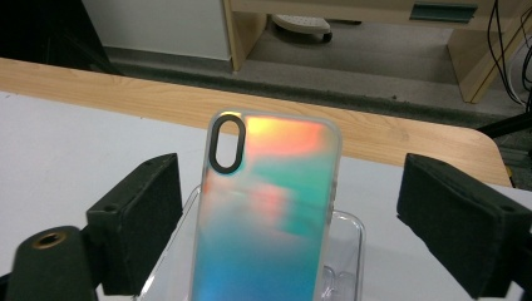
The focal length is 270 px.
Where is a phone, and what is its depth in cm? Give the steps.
Position in the image: (265, 212)
Endpoints: (200, 202), (331, 218)
Size in pixels = √((331 − 200)² + (218 − 202)²) = 132 px
Actual size ≈ 7.1 cm
Depth = focal length × actual size ÷ size in pixels = 270 × 7.1 ÷ 132 = 14.5 cm
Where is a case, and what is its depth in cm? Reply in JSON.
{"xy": [343, 274], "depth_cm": 19.3}
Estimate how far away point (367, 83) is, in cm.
136.9
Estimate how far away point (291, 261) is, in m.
0.139
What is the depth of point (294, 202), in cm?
14.0
